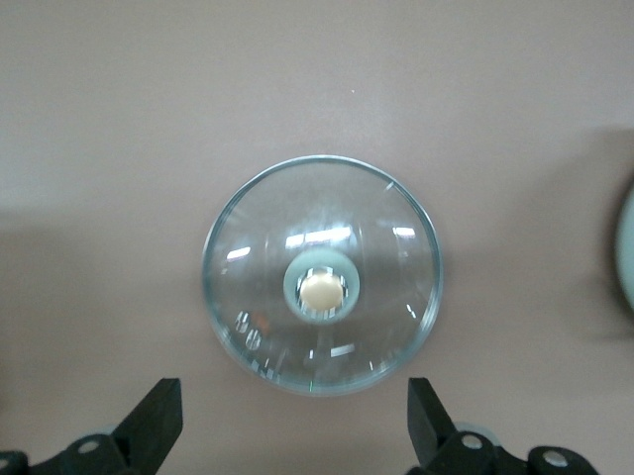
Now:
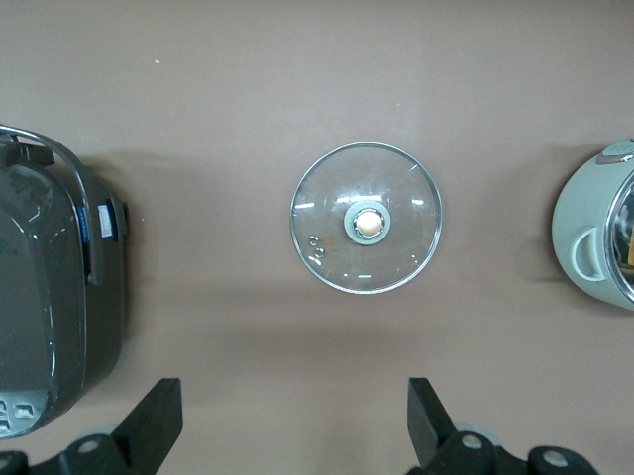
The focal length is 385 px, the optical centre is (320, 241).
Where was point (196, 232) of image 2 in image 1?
[60, 324]
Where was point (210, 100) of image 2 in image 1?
[53, 117]
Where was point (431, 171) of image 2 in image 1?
[416, 190]
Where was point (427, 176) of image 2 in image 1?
[410, 199]
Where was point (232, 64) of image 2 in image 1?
[79, 57]
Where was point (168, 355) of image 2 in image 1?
out of view
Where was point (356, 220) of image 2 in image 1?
[300, 287]
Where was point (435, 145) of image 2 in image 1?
[418, 149]
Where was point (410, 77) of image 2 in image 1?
[366, 46]
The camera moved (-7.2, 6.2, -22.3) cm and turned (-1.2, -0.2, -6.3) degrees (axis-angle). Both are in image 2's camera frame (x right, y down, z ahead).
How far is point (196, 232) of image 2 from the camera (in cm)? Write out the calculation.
In image 1: (60, 324)
Lens distortion: small
Without the rotation = (60, 324) rotated by (1.2, 0.2, 6.3) degrees = (56, 287)
Parallax in x = 56 - 196 = -140 px
Pixels from centre = 56 - 320 = -264 px
Depth = (focal length · move right - pixels from centre · move ahead) / parallax = (385 · (-7.2) - (-264) · (-22.3)) / (-140) = (-2772 - 5887.2) / (-140) = -8659.2 / (-140) = 61.9 cm
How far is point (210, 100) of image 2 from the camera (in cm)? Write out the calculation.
In image 1: (53, 117)
Lens distortion: small
Without the rotation = (53, 117) rotated by (1.2, 0.2, 6.3) degrees = (69, 80)
Parallax in x = 69 - 210 = -141 px
Pixels from centre = 69 - 320 = -251 px
Depth = (focal length · move right - pixels from centre · move ahead) / parallax = (385 · (-7.2) - (-251) · (-22.3)) / (-141) = (-2772 - 5597.3) / (-141) = -8369.3 / (-141) = 59.4 cm
